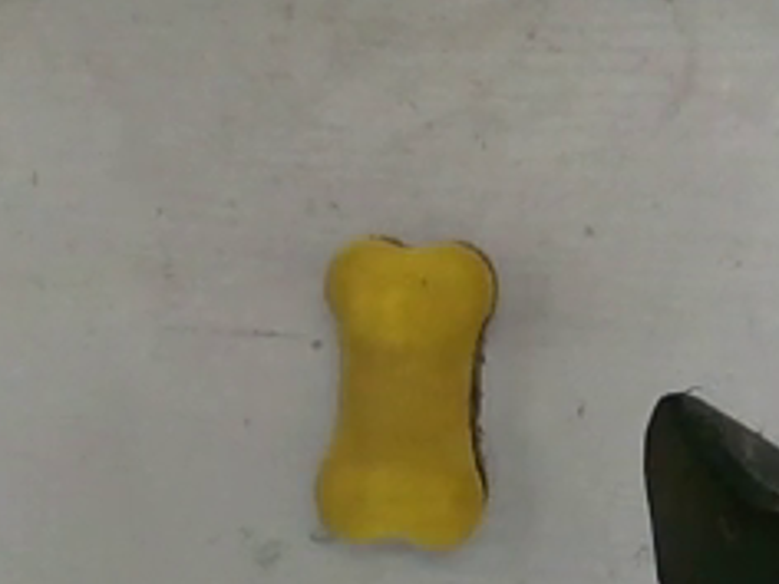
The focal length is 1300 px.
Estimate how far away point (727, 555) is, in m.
0.12
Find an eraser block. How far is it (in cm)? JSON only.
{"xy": [407, 390], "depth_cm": 30.5}
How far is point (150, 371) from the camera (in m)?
0.34
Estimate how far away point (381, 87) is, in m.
0.32
